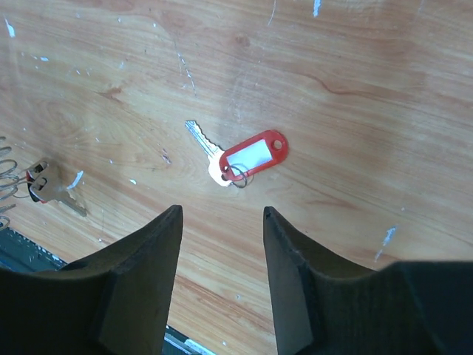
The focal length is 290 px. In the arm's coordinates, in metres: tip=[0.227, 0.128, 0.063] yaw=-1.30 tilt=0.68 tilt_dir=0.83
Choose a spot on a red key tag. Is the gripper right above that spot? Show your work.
Red key tag: at (261, 151)
Going straight down, the gripper lands at: (254, 183)
Gap right in the picture: about 0.005 m
Gap up in the picture: about 0.022 m
Picture right, in the arm's axes = (cos(yaw), sin(yaw)) = (cos(-1.30), sin(-1.30)) = (0.267, -0.964)
Picture up, in the arm's axes = (-sin(yaw), cos(yaw)) = (0.964, 0.267)
Move = gap right * picture right + gap up * picture up = 0.005 * (0.267, -0.964) + 0.022 * (0.964, 0.267) = (0.023, 0.001) m
New position = tip + move = (0.227, 0.128) + (0.023, 0.001) = (0.250, 0.129) m
Length of the move = sqrt(0.023^2 + 0.001^2) = 0.023 m
Lined up (within 0.02 m)? 0.023 >= 0.02, so no
